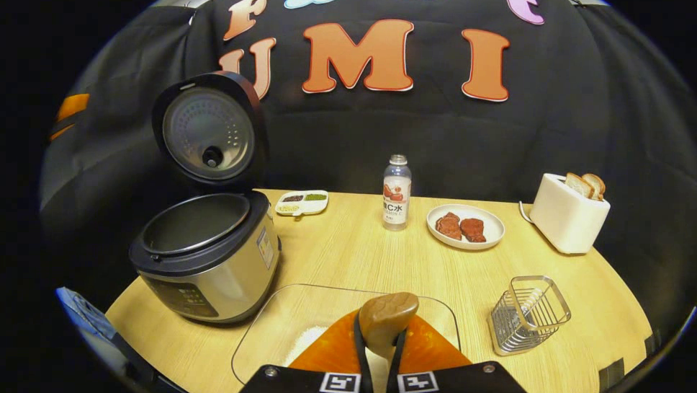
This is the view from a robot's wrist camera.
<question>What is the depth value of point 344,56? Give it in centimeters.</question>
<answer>60.5</answer>
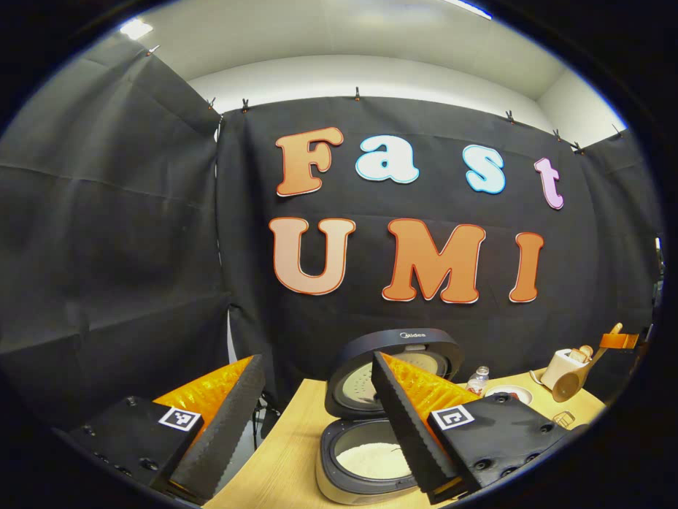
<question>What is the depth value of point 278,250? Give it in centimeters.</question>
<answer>88.6</answer>
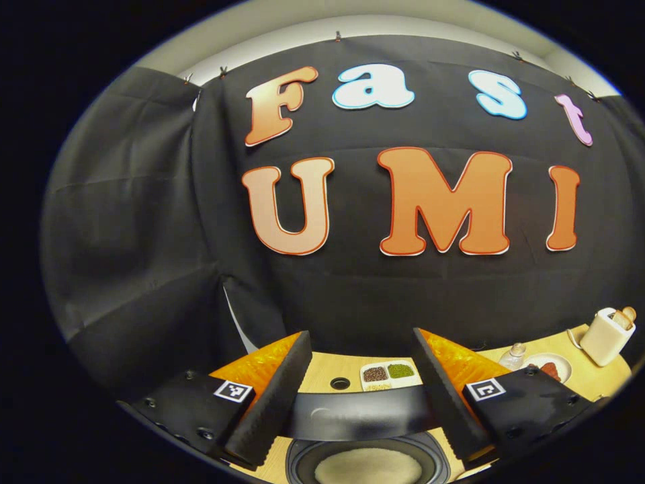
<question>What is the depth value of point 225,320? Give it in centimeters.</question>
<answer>78.2</answer>
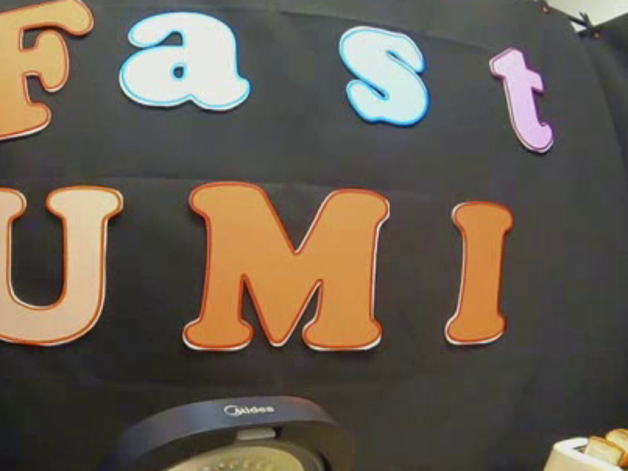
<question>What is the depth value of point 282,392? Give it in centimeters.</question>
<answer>86.1</answer>
